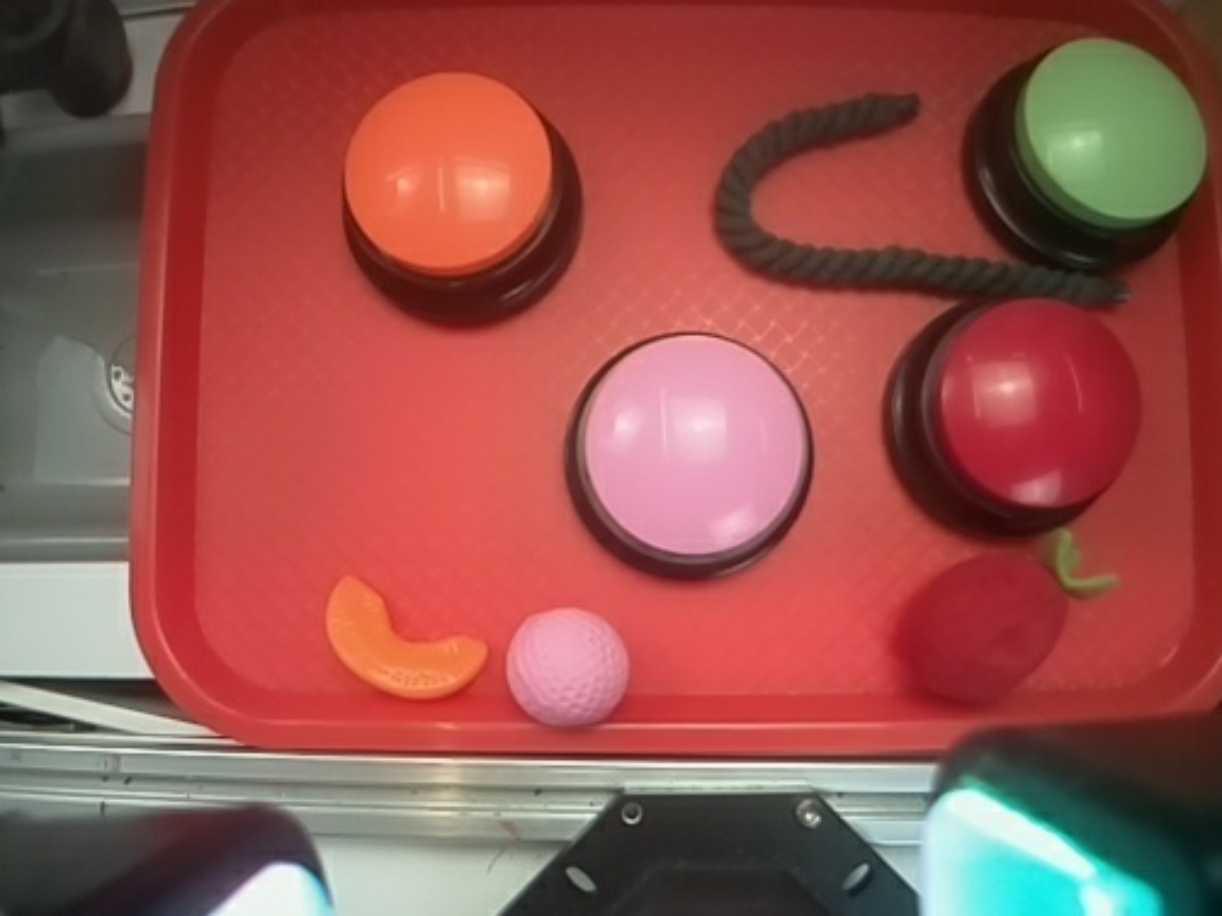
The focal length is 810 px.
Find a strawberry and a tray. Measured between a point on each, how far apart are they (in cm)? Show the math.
Strawberry: pixel (980, 623), depth: about 25.3 cm
Tray: pixel (273, 462), depth: about 29.0 cm
Offset across the image: about 24.9 cm
Depth offset = 29.0 - 25.3 = 3.7 cm
Distance = sqrt(offset across the image^2 + depth offset^2) = sqrt(24.9^2 + 3.7^2) = 25.2 cm
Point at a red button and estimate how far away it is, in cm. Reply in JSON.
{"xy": [1036, 406], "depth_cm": 25.7}
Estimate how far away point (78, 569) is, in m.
0.289
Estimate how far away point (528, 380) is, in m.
0.293
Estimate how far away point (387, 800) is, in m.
0.282
